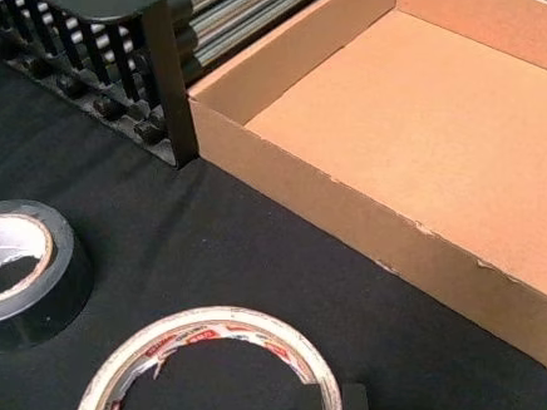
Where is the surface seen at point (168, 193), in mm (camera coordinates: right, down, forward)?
(-51, -5, 250)

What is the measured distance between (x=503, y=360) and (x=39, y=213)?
0.199 m

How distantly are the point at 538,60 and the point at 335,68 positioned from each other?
130mm

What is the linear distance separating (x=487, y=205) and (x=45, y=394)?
0.209m

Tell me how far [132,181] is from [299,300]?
0.359 ft

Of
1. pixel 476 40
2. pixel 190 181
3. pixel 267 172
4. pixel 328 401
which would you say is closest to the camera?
pixel 328 401

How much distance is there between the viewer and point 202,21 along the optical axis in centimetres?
23.5

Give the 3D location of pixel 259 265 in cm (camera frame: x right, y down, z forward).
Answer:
(-0.6, 2.7, 22.0)

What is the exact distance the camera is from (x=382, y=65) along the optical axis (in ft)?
1.029

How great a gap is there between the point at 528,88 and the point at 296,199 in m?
0.174

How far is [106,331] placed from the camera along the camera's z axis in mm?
202

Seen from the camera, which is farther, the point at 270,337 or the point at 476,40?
the point at 476,40

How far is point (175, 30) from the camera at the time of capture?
223mm

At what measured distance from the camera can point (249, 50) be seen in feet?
0.852

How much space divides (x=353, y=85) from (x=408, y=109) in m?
0.037

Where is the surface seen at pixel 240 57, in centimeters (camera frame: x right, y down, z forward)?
(-1.6, -7.4, 25.7)

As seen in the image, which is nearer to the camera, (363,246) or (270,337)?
(270,337)

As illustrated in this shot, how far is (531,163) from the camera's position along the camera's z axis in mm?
253

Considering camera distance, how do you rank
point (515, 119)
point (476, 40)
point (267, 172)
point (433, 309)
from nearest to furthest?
point (433, 309) → point (267, 172) → point (515, 119) → point (476, 40)

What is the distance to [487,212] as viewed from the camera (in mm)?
233

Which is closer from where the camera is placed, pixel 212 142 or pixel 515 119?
pixel 212 142

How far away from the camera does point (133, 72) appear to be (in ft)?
0.849

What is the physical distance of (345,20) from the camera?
1.033 ft
